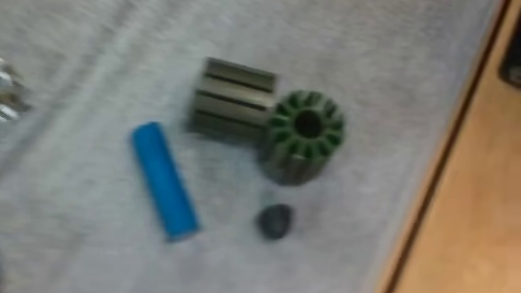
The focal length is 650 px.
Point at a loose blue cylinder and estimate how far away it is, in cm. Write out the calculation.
Location: (164, 181)
Edge pixels: (141, 126), (185, 237)
Apparent size = √((185 − 141)² + (237 − 126)²) = 119 px
True size ≈ 6.4 cm
Depth = focal length × true size / apparent size = 650 × 6.4 / 119 = 35.0 cm
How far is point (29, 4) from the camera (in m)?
0.39
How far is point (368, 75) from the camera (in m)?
0.39
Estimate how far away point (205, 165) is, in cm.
36.3
